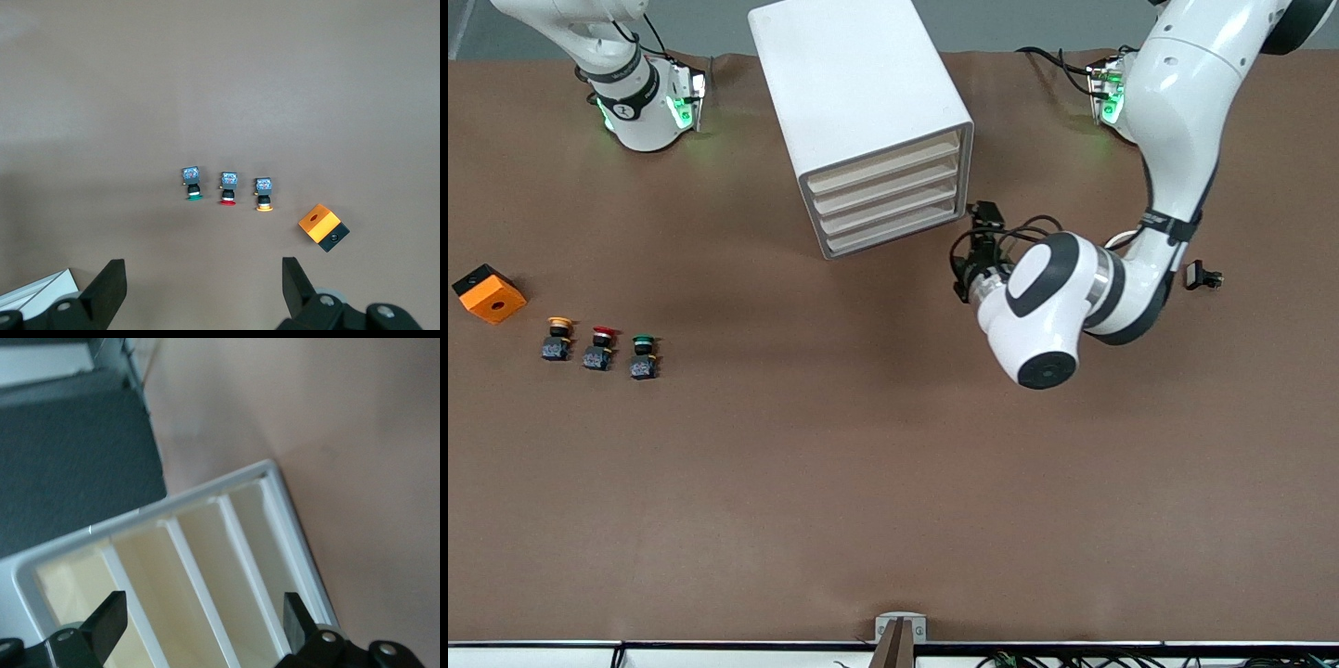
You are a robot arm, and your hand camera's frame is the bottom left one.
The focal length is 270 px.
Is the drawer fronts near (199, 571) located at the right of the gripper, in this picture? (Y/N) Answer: N
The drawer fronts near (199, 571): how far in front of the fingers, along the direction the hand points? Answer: That'd be 11 centimetres.
